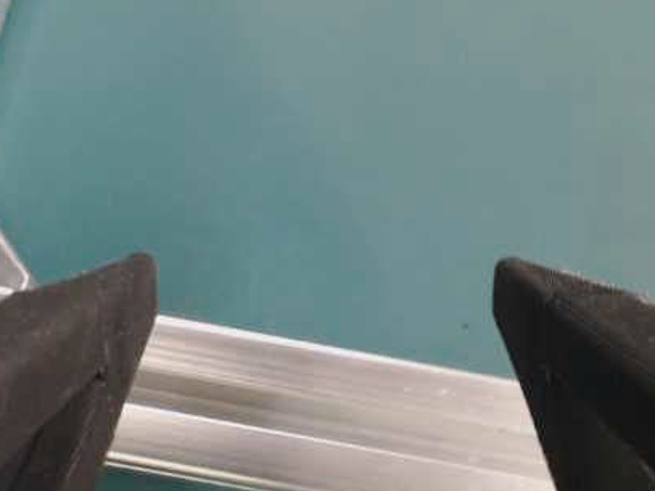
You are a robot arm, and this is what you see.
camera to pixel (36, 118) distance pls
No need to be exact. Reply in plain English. Around 10 in.
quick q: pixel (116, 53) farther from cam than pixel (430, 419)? Yep.
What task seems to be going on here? The gripper is open over a teal surface and a metal bar, but the exact task isn't clear.
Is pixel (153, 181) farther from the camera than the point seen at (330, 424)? Yep.
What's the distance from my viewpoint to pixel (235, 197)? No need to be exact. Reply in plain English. Around 10 in.
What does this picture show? Two dark gripper fingers reach in from the lower left and right over a plain teal surface, with a shiny silver grooved metal bar running between them.
